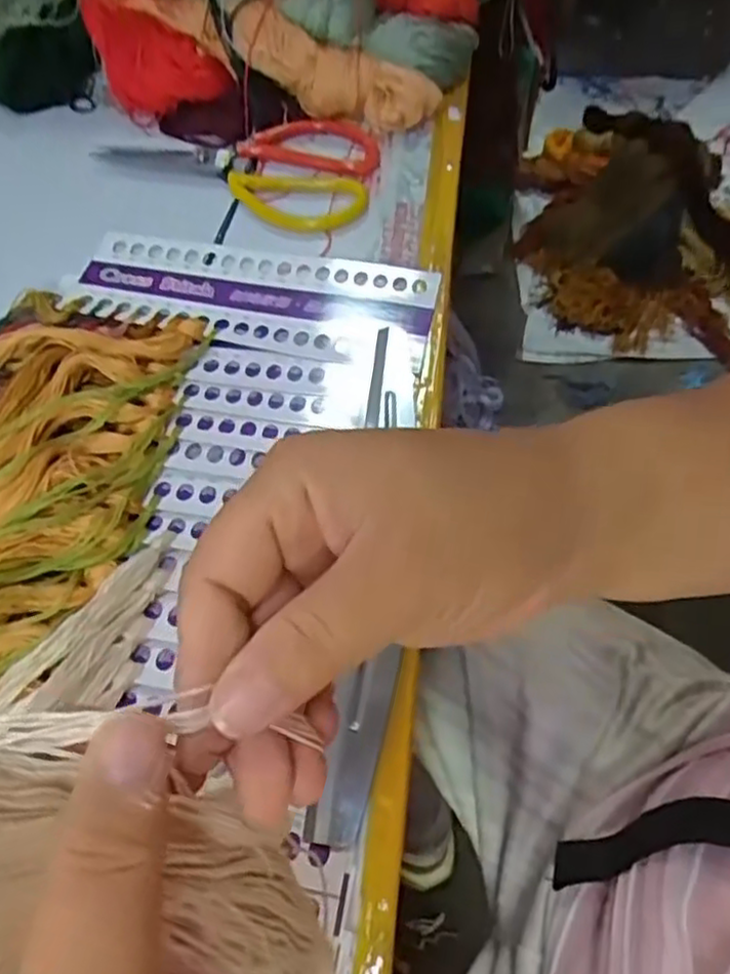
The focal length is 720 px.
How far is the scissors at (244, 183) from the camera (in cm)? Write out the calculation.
Edges: (96, 156), (364, 130)
Physical span across the view ≈ 20.1 cm
Span in pixels = sqrt((364 - 96)^2 + (156 - 130)^2) = 269 px
Distance = focal length * physical span / span in pixels = 720 * 20.1 / 269 = 53.8 cm
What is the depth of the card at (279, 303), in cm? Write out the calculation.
Edges: (84, 272), (432, 324)
Physical span across the view ≈ 23.7 cm
Span in pixels = sqrt((432 - 84)^2 + (324 - 272)^2) = 352 px
Distance = focal length * physical span / span in pixels = 720 * 23.7 / 352 = 48.5 cm
